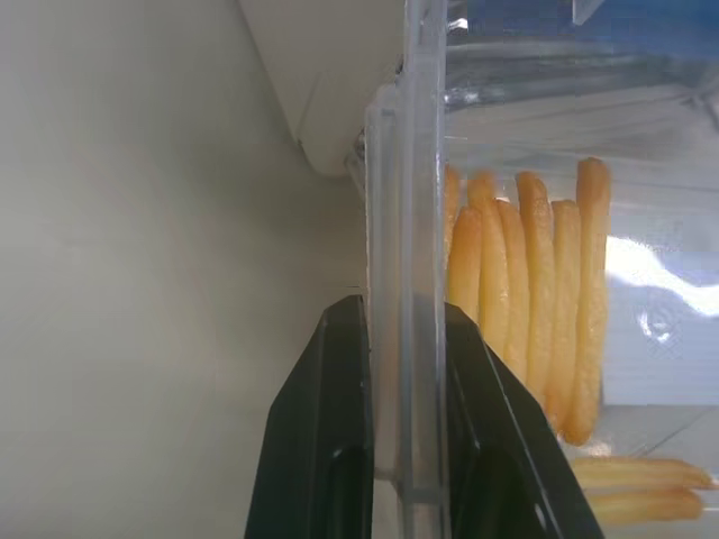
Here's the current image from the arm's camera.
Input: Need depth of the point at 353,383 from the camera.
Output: Approximately 6.5 centimetres
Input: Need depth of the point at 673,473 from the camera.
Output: Approximately 12.3 centimetres
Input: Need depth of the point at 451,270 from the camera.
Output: Approximately 12.0 centimetres
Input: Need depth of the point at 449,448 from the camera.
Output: Approximately 6.5 centimetres
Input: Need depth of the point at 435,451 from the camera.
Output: Approximately 6.6 centimetres
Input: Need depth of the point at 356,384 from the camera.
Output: Approximately 6.5 centimetres
